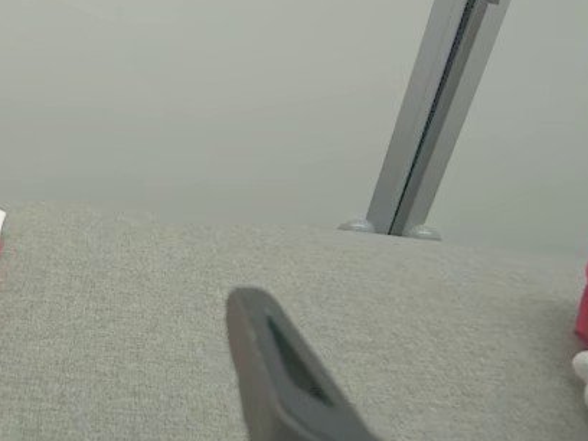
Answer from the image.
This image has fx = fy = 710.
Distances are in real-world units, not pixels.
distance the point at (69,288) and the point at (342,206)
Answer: 479 millimeters
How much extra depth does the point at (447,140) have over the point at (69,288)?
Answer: 439 millimeters
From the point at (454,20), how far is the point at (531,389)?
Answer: 459 millimeters
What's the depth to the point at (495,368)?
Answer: 341 millimeters
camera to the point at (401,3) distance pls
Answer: 691 millimeters
